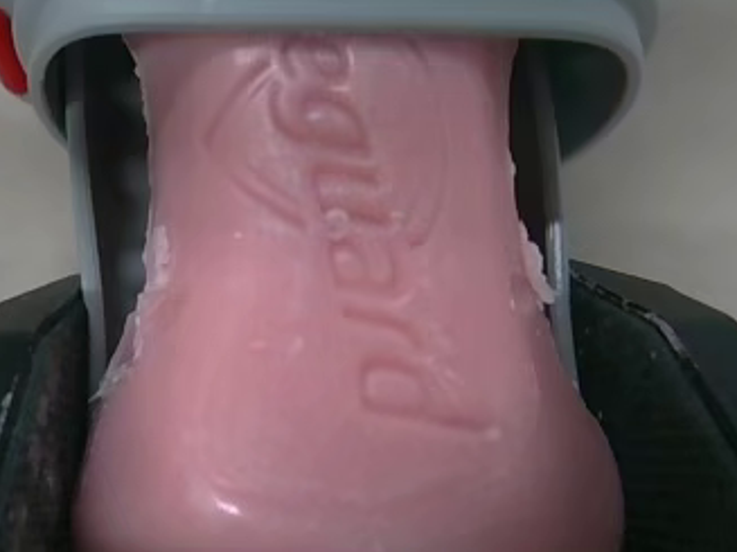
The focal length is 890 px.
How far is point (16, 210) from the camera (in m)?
0.12
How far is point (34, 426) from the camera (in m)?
0.07
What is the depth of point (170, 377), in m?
0.07
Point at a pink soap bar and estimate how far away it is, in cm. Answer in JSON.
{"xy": [350, 492], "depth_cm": 6.8}
